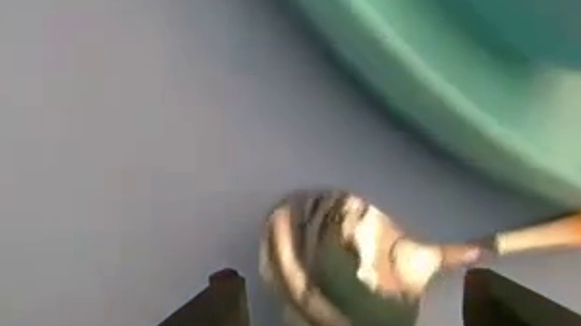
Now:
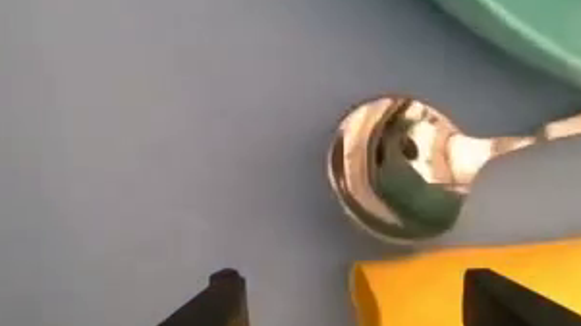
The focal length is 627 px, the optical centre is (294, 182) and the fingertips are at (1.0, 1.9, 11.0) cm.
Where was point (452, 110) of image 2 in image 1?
[394, 212]
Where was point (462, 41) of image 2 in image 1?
[410, 152]
